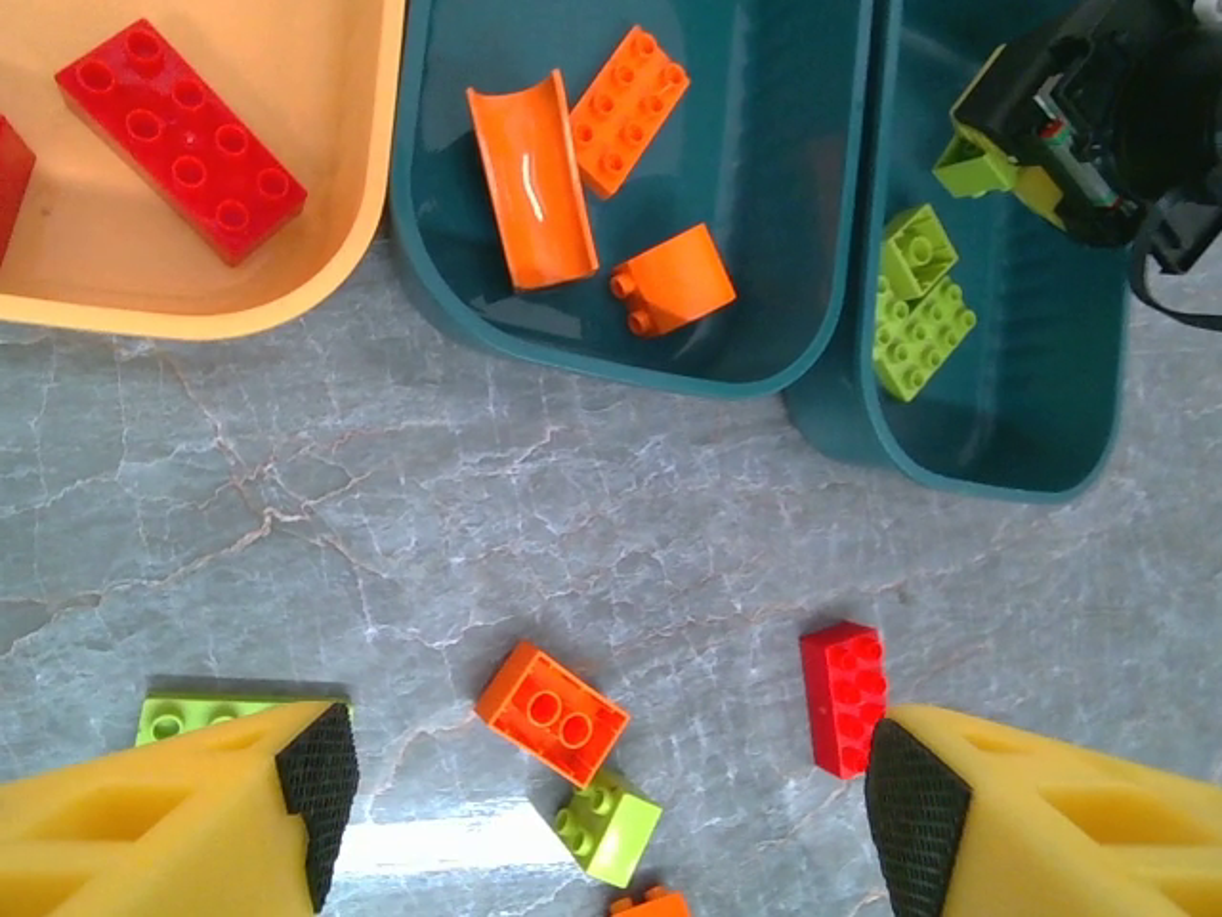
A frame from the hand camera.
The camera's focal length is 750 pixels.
The true length of the orange curved lego at pixel (524, 132), not its pixel size, is 65 mm.
Between the small orange studded plastic brick at pixel (631, 100) and the orange curved lego at pixel (524, 132), the greater distance from the camera belongs to the small orange studded plastic brick.
To grasp the orange curved lego at pixel (524, 132), the gripper must open about 31 mm.
The dark teal rounded plastic tub at pixel (753, 157) and the orange curved lego at pixel (524, 132) sit about 119 mm from each other.
The camera is separated from the dark teal rounded plastic tub at pixel (753, 157) by 328 mm.
